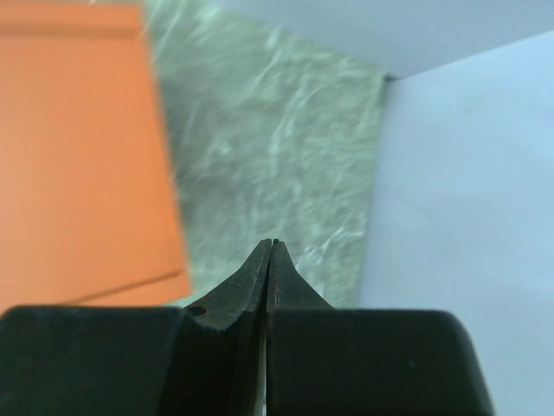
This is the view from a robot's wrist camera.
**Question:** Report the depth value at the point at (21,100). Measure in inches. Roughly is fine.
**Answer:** around 6 in

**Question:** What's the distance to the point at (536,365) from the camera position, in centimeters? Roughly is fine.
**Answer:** around 30 cm

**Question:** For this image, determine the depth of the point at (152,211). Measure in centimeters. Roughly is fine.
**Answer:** around 19 cm

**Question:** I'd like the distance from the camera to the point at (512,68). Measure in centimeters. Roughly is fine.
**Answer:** around 34 cm

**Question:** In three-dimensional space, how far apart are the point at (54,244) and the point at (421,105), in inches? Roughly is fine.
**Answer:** around 17 in

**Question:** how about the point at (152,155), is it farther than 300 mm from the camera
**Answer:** no

